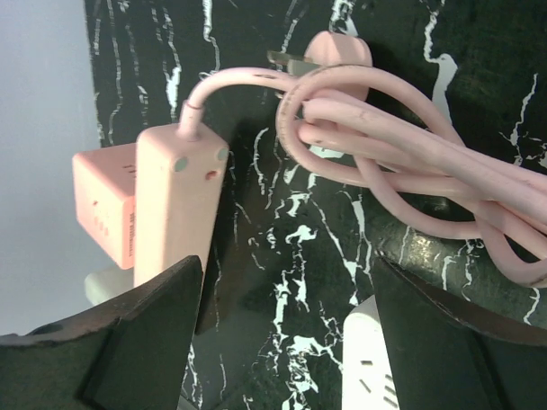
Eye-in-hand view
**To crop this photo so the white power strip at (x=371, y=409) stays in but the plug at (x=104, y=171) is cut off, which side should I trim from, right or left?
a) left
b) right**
a

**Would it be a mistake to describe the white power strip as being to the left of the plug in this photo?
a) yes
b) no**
a

